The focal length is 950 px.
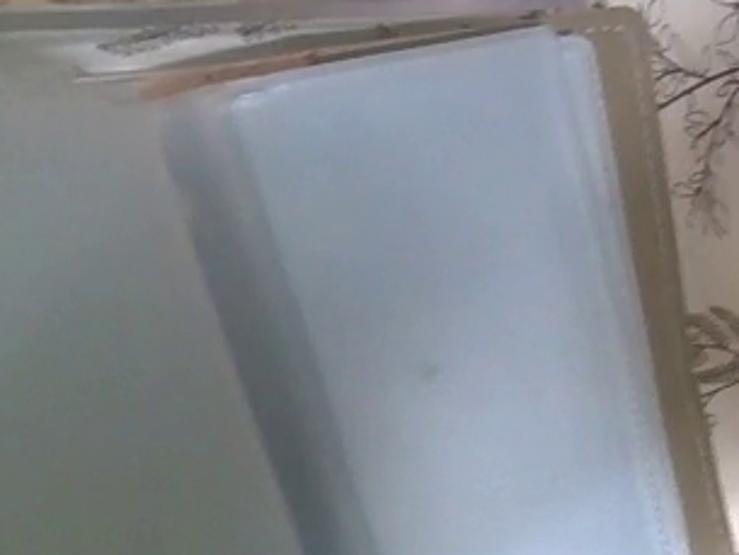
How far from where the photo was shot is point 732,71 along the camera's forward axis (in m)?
0.177

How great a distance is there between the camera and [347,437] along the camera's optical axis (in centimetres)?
12.0

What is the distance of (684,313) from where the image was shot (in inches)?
6.45

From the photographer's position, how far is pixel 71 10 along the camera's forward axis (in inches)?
4.60

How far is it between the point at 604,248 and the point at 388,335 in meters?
0.047

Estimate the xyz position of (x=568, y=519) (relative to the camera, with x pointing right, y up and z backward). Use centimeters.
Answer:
(3.1, -3.8, -14.3)

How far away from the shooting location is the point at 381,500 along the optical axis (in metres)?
0.121

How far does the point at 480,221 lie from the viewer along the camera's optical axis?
0.444 feet

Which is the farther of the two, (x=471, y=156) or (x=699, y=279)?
(x=699, y=279)

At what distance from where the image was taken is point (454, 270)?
5.18 inches

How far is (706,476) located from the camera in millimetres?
163

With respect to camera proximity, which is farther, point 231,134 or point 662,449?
point 662,449

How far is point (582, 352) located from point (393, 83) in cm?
5.1

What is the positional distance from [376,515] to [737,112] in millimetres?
108

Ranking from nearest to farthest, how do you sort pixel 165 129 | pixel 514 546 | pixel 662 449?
pixel 165 129 < pixel 514 546 < pixel 662 449

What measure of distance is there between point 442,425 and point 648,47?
0.082 meters

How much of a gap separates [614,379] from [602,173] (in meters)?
0.034

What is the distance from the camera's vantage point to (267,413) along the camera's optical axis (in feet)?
0.379

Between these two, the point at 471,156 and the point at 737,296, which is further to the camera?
the point at 737,296

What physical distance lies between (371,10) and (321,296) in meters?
0.043

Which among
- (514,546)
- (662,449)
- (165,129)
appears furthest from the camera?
(662,449)

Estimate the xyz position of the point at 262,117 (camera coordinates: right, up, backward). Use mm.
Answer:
(-13, 19, -119)

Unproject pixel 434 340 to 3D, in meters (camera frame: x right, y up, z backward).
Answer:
(0.009, -0.009, -0.128)
